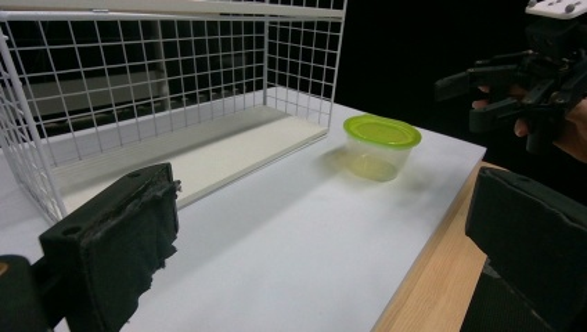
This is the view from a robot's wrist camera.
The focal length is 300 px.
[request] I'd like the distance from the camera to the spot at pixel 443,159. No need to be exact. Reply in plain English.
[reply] The spot at pixel 443,159 has a depth from the camera of 48 cm.
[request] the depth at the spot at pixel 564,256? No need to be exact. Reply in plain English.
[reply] From the viewpoint of this photo, the spot at pixel 564,256 is 6 cm away.
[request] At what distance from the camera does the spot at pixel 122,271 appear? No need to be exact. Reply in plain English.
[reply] Looking through the camera, the spot at pixel 122,271 is about 7 cm away.
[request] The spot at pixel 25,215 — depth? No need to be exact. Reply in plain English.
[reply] Along the camera's viewing axis, the spot at pixel 25,215 is 29 cm out.
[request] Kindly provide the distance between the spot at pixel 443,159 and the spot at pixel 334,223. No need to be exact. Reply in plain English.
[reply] The segment joining the spot at pixel 443,159 and the spot at pixel 334,223 has a length of 26 cm.
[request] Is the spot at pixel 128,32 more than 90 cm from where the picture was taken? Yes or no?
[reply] no
